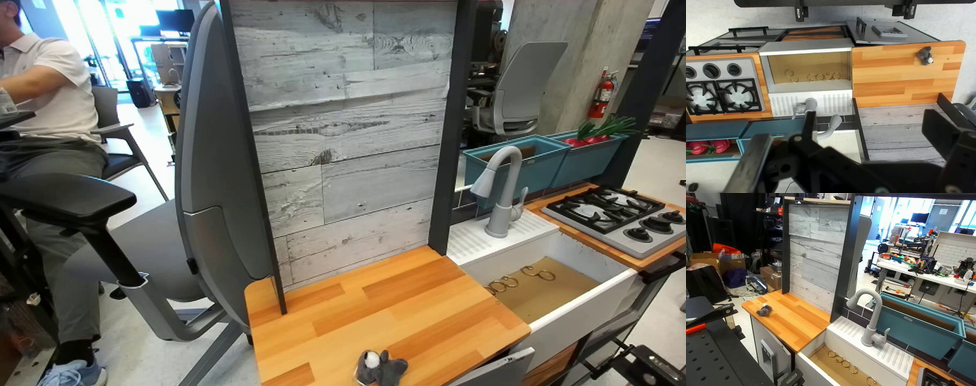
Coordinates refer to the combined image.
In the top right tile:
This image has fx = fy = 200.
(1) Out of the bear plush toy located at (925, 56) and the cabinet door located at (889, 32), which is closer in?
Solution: the bear plush toy
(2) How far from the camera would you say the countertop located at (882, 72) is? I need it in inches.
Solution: 30.4 inches
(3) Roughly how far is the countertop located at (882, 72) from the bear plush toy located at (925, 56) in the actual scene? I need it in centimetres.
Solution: 16.7 centimetres
